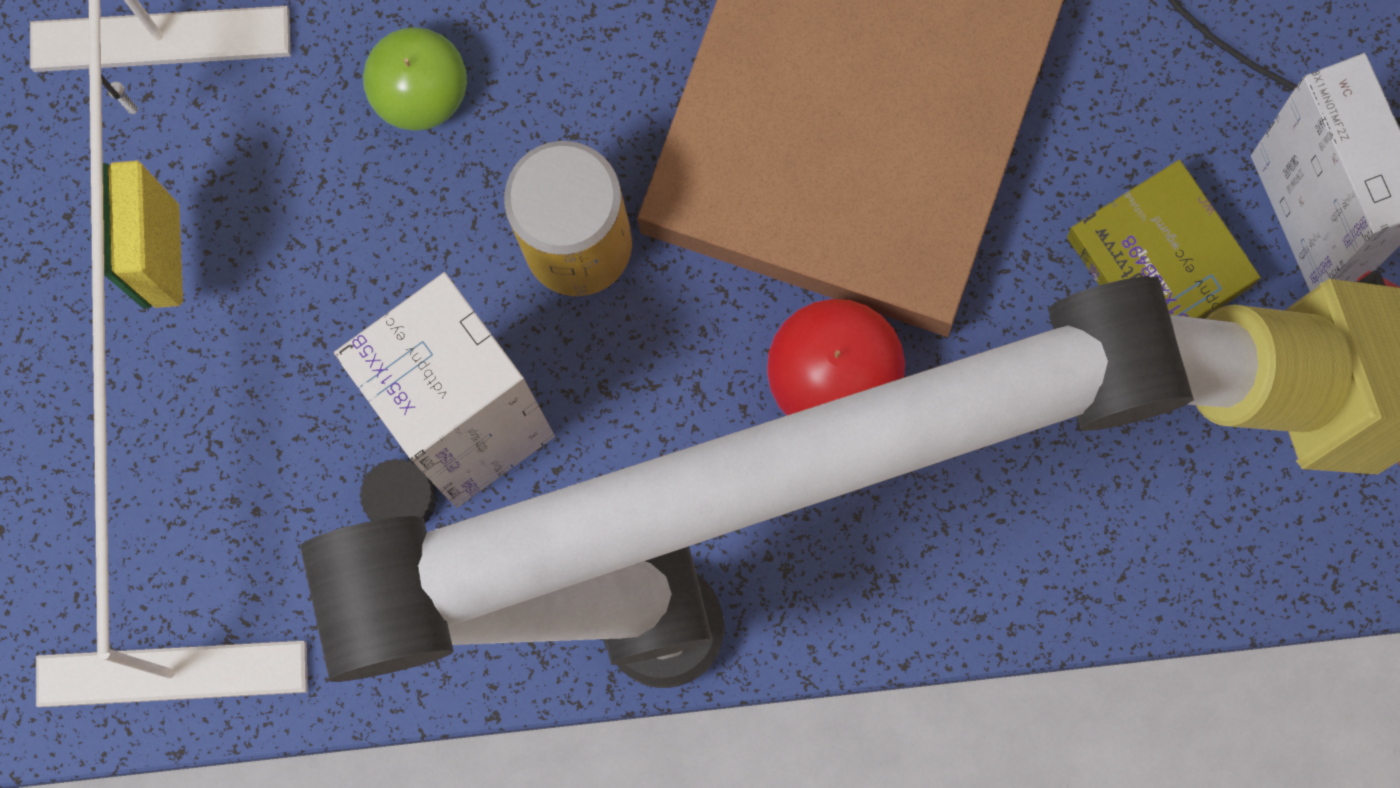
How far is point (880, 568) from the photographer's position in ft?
5.167

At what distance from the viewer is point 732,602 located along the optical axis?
61.98 inches

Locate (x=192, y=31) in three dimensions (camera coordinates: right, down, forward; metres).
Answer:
(-0.313, -0.224, 1.634)

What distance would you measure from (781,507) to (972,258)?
429 mm

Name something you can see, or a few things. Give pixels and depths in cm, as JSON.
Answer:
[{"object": "can", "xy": [569, 217], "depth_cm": 149.3}, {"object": "box", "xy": [446, 391], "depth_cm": 140.0}]

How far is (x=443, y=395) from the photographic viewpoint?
140.0 cm

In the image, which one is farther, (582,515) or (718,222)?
(718,222)

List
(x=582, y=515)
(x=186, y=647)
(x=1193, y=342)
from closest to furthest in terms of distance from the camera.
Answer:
(x=582, y=515) → (x=1193, y=342) → (x=186, y=647)

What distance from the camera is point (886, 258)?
156.6 cm

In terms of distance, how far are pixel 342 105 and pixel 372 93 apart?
5.1 cm

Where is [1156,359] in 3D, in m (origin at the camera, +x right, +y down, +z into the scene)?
(0.210, -0.016, 1.216)

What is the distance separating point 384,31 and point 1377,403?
67.6 cm

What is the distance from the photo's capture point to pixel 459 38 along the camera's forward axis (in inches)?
64.57

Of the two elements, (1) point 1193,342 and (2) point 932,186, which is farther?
(2) point 932,186

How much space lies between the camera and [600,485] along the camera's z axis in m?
1.155

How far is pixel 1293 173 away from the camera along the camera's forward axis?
5.038 ft

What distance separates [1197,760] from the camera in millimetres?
2257

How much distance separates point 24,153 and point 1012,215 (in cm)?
61.0
